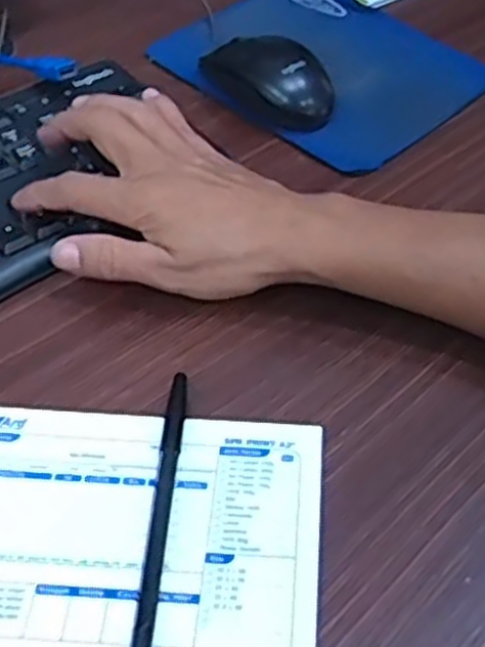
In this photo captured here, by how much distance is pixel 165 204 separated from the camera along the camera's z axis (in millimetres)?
398

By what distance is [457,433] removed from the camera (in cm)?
37.7

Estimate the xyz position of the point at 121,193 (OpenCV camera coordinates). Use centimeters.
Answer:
(-6.1, -6.6, 40.1)

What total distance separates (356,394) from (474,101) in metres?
0.28

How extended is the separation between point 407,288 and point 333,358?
5.4cm

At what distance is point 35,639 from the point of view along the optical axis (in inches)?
12.59

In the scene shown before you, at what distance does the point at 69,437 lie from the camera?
37.4cm

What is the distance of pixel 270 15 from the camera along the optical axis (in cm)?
62.4

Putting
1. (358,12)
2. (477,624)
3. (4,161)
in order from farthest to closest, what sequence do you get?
(358,12) → (4,161) → (477,624)

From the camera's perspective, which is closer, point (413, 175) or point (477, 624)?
point (477, 624)

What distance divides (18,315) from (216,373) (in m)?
0.11

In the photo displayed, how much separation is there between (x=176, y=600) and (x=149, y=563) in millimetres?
18

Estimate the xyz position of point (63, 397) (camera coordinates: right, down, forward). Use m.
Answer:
(-0.083, 0.033, 0.386)

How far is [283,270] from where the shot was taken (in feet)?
1.28

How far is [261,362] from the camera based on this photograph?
39.9 cm

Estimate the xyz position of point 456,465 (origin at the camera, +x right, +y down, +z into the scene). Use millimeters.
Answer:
(99, 64, 365)

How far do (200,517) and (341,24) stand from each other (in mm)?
421

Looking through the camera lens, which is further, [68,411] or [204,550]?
[68,411]

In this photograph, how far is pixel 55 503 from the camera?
35.3 centimetres

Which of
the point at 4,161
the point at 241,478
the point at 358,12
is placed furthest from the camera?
the point at 358,12

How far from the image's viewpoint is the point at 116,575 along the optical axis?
332mm

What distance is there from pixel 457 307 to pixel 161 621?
0.19 metres

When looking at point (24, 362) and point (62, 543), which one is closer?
point (62, 543)
